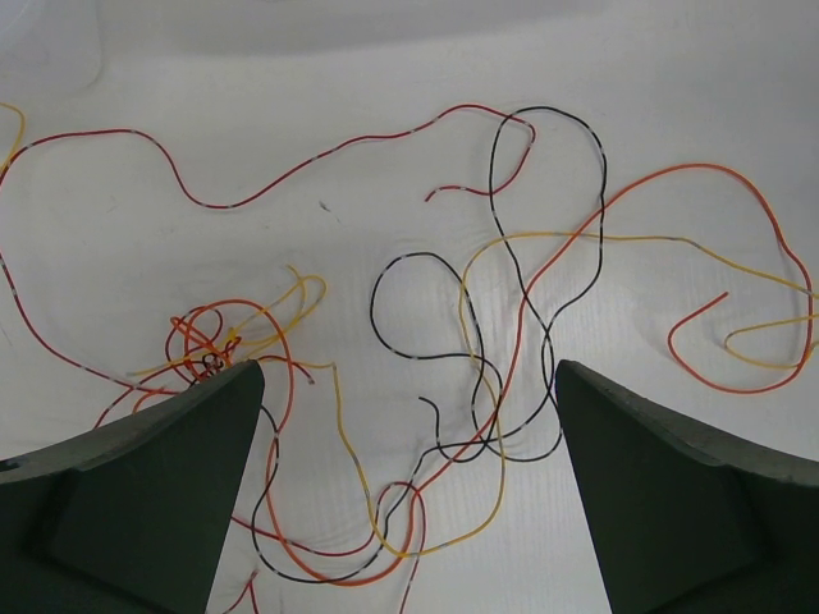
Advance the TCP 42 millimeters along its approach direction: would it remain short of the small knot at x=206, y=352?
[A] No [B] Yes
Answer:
[B]
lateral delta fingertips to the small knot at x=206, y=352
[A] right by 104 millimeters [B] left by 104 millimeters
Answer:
[B]
